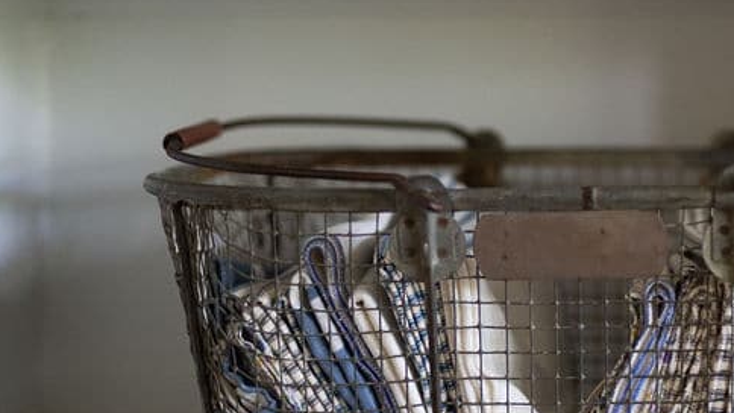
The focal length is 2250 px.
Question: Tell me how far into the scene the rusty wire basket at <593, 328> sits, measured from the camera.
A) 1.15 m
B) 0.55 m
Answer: A)

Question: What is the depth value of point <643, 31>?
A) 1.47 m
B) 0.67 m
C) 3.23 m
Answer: A)

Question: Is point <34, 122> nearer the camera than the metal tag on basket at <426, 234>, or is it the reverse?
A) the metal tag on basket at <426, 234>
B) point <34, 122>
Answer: A)

